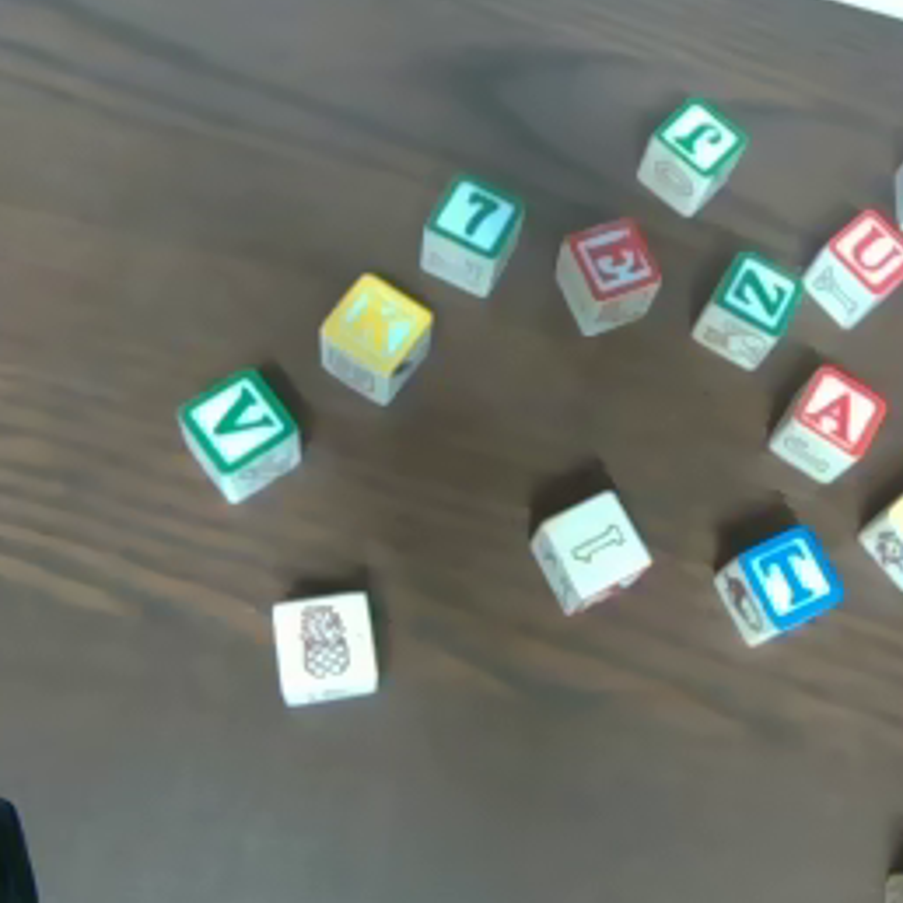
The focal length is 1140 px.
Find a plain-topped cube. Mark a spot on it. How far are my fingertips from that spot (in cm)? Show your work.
Where the fingertips would meet: at (560, 865), depth ≈ 9.5 cm
Plain-topped cube: at (589, 551), depth ≈ 39.5 cm
Ahead = object depth − fingertip depth = 39.5 − 9.5 = 30.0 cm
Right of the fingertips ≈ 0.7 cm
Down from the fingertips ≈ -0.3 cm
Total distance = √(ahead² + right² + down²) = √(30.0² + 0.7² + (-0.3)²) = 30.0 cm
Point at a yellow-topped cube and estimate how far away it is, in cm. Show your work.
Location: (379, 323)
Edges: (345, 383), (403, 296)
Apparent size = √((403 − 345)² + (383 − 296)²) = 105 px
Actual size ≈ 3.8 cm
Distance from the camera = focal length × actual size / apparent size = 1140 × 3.8 / 105 = 41.3 cm
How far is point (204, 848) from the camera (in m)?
0.369
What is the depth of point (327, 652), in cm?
36.7
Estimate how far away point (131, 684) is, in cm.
38.2
